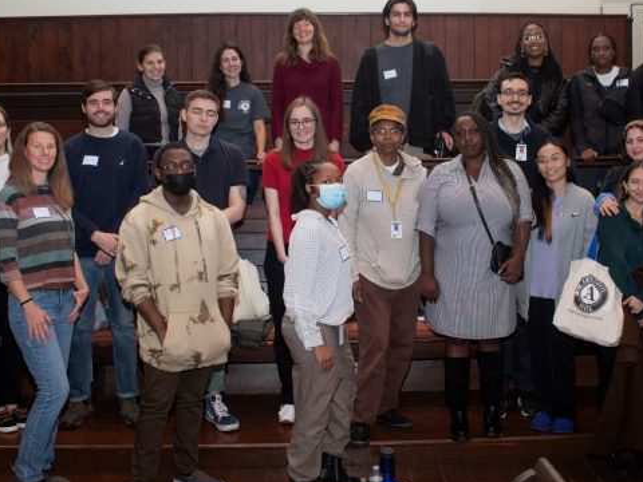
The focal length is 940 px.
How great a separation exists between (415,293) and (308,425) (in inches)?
38.6

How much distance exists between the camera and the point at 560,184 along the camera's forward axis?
184 inches

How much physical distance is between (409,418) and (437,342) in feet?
1.81

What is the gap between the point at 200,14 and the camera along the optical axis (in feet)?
29.0

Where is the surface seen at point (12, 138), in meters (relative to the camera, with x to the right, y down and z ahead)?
(-2.59, -0.86, 8.03)

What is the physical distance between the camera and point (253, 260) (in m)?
6.08

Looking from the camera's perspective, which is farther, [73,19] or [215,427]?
[73,19]

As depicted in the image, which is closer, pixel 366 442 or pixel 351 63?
pixel 366 442

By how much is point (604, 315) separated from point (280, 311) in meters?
1.64

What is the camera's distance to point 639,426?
4.44 metres

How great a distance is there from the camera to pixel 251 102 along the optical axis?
6.07 m

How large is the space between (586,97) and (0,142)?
3.63 meters

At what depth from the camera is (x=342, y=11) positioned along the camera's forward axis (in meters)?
8.82

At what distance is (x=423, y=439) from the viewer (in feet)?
15.6

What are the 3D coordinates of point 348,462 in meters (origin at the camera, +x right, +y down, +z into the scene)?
(0.13, 1.08, 4.56)

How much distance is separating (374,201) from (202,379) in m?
1.19

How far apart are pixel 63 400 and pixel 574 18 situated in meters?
6.37

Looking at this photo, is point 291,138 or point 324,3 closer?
point 291,138

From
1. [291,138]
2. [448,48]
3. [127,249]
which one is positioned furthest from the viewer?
[448,48]

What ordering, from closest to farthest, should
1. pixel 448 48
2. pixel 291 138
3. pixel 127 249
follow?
pixel 127 249
pixel 291 138
pixel 448 48

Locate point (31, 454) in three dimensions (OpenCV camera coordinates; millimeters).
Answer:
(-1282, 946, 4207)

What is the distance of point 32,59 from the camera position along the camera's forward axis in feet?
29.4

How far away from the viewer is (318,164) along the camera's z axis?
3983mm
